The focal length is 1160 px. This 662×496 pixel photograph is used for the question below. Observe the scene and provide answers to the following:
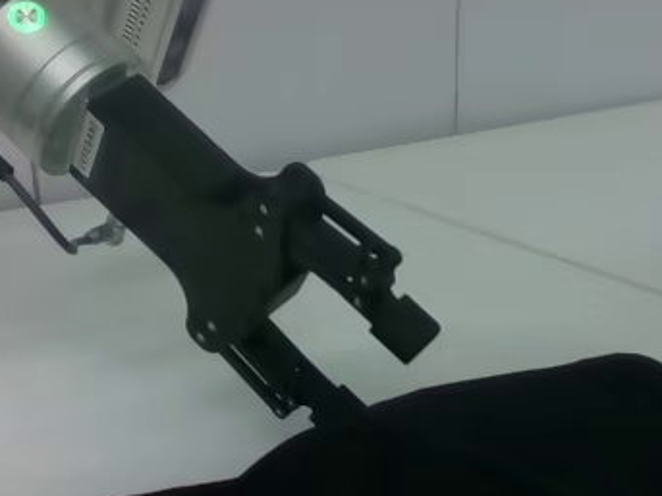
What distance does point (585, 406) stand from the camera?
484 mm

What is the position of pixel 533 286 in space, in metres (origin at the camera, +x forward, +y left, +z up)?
(0.653, -0.114, -0.022)

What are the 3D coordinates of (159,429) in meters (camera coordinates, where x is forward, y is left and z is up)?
(0.495, 0.073, -0.077)

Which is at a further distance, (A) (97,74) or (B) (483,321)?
(B) (483,321)

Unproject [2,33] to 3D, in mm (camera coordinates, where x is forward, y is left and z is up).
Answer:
(437, 120, 78)

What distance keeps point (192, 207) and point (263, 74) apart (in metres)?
0.540

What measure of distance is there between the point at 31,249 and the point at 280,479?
37.6 cm

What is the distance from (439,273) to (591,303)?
0.321 feet

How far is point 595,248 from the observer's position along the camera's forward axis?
72.0 cm

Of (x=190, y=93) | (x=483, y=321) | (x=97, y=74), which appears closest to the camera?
(x=97, y=74)

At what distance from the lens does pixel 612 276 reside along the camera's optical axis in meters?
0.664

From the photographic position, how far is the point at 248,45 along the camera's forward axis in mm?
941

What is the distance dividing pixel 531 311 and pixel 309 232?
9.10 inches

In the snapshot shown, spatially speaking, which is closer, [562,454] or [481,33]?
[562,454]

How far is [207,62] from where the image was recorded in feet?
3.039

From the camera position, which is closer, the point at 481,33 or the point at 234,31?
the point at 234,31

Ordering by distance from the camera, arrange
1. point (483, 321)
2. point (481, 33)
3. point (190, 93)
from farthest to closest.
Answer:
point (481, 33)
point (190, 93)
point (483, 321)

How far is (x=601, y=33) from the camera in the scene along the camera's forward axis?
1.140m

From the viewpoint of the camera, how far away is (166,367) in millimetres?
558

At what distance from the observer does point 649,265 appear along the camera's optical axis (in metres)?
0.682

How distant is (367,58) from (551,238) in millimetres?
322

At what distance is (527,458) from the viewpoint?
44.2 centimetres

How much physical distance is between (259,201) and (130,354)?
19.0cm
